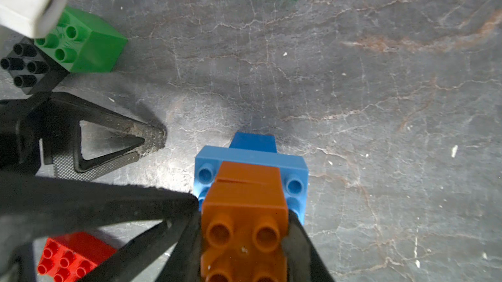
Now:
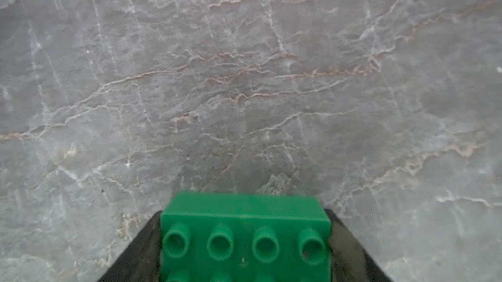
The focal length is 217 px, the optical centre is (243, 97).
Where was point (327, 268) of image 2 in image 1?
on the gripper
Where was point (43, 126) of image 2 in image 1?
out of view
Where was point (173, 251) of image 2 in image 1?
on the gripper
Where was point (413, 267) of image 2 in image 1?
out of view
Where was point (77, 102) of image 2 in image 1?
out of view
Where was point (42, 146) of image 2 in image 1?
out of view
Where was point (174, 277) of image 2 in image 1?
on the gripper
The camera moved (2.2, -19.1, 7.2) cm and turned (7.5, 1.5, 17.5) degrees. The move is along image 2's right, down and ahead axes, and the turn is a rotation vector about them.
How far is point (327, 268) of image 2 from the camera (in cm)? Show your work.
Same point in image 1: it moves with the camera, so can't triangulate
Estimated depth ≈ 6.4 cm
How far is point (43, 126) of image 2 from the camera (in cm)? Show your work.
Same point in image 1: out of view, so can't triangulate
Estimated depth ≈ 10.6 cm
